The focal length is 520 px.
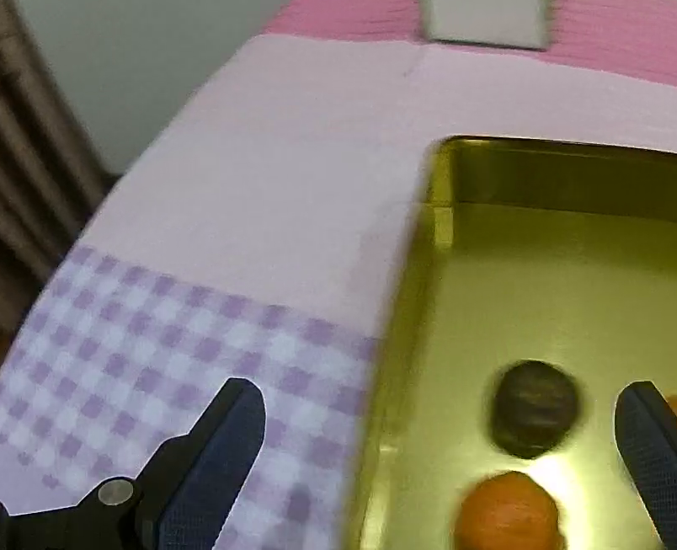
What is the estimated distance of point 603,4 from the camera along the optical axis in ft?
1.228

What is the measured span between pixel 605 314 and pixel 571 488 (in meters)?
0.084

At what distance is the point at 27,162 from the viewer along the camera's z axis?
2.873 ft

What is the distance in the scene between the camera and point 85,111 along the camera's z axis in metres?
0.926

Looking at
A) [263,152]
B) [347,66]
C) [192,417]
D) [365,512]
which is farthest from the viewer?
[347,66]

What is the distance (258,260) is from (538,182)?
0.499 ft

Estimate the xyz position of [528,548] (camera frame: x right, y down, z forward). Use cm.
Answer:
(5.8, 9.1, 14.4)

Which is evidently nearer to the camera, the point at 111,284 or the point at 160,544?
the point at 160,544

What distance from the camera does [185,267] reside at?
287 millimetres

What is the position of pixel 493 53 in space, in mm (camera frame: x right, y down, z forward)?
(112, -167, 351)

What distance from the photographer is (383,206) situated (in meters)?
0.281

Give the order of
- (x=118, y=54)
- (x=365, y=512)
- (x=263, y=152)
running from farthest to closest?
(x=118, y=54) > (x=263, y=152) > (x=365, y=512)

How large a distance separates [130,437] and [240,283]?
99 mm

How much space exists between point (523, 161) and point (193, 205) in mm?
198

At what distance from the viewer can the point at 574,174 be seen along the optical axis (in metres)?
0.229

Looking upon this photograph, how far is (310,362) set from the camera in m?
0.236

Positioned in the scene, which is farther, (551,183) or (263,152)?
(263,152)

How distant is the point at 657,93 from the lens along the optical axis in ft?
0.972

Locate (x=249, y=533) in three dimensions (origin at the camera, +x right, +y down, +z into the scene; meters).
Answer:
(-0.041, 0.108, 0.197)

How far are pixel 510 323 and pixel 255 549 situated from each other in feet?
0.495

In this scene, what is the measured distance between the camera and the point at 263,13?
0.580 m

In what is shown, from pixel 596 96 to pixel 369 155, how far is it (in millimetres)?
162

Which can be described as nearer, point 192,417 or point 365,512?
point 365,512
